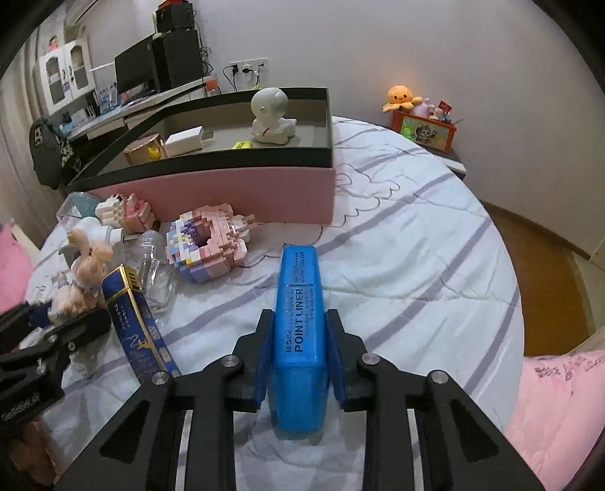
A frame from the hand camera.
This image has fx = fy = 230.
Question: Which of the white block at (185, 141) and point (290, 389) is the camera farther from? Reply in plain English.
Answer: Checking the white block at (185, 141) against point (290, 389), the farther from the camera turns out to be the white block at (185, 141).

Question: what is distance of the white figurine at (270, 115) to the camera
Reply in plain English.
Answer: The distance between the lens and the white figurine at (270, 115) is 8.8 inches.

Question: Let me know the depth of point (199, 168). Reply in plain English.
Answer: In this image, the depth of point (199, 168) is roughly 5.5 inches.

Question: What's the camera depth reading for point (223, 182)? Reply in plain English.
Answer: The camera sees point (223, 182) at a depth of 5.8 inches.

